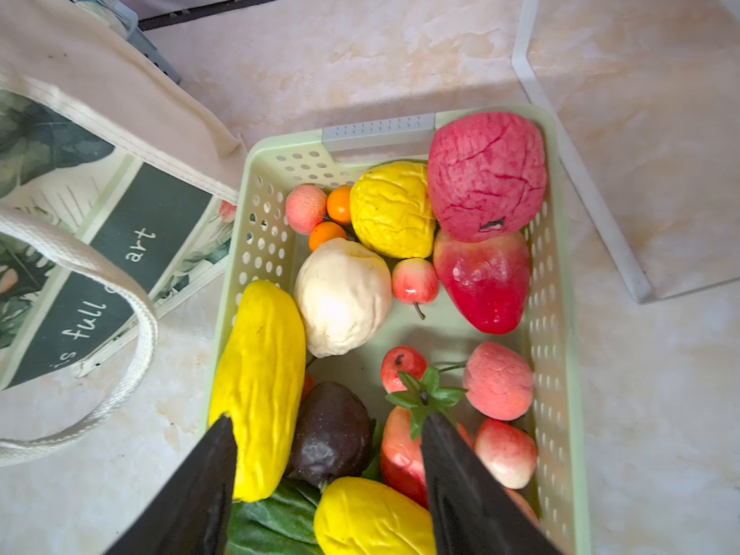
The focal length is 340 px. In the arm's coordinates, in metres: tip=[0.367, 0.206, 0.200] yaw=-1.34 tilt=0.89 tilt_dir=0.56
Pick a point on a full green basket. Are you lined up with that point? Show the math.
Full green basket: pixel (271, 243)
Spot straight below the gripper: (405, 399)
Gap right in the image ≈ -0.106 m
Gap up in the image ≈ 0.113 m
Image right, in the arm's axes = (cos(yaw), sin(yaw)) = (cos(-1.34), sin(-1.34)) = (0.229, -0.973)
Image up, in the arm's axes = (-sin(yaw), cos(yaw)) = (0.973, 0.229)
Move = gap right × image right + gap up × image up = -0.106 × (0.229, -0.973) + 0.113 × (0.973, 0.229) = (0.086, 0.129) m
Goal = tip + move = (0.367, 0.206) + (0.086, 0.129) = (0.453, 0.335) m
Length of the move = √(0.086² + 0.129²) = 0.155 m
Lined up (within 0.02 m)? 0.155 ≥ 0.02, so no
